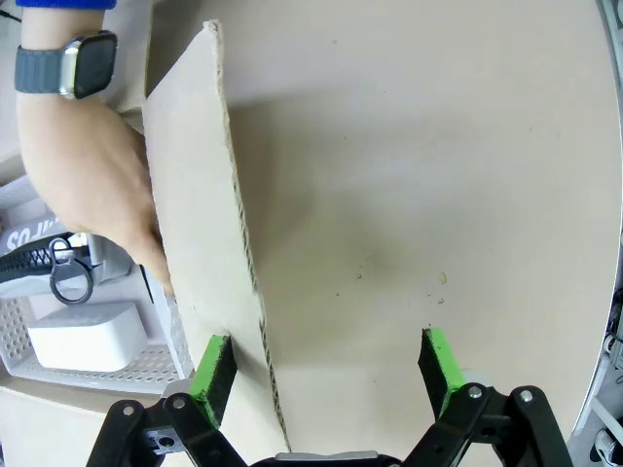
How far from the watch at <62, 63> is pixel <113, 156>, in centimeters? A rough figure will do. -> 7
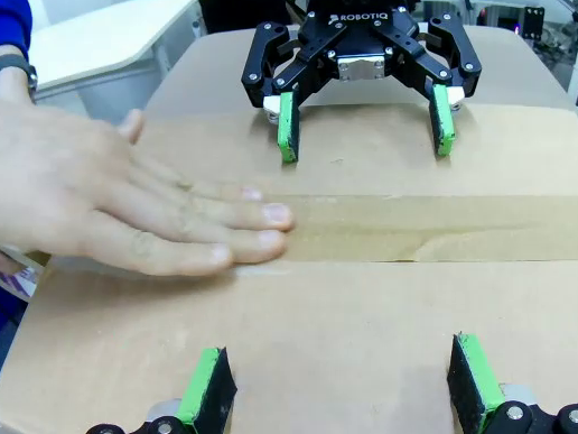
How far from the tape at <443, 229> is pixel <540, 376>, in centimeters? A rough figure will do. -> 9
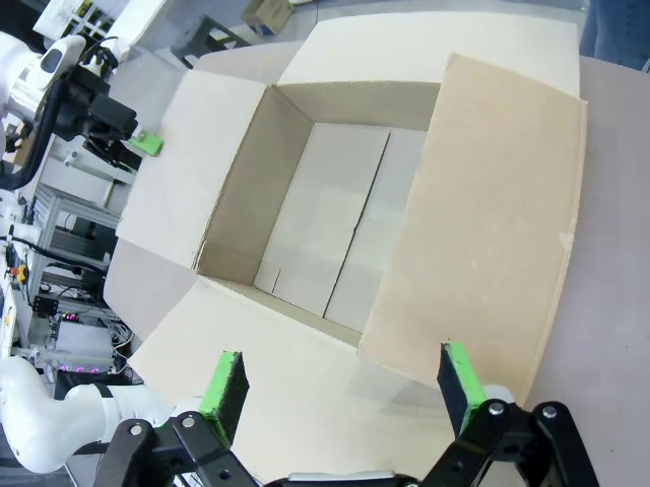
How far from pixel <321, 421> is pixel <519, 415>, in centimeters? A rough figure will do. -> 20
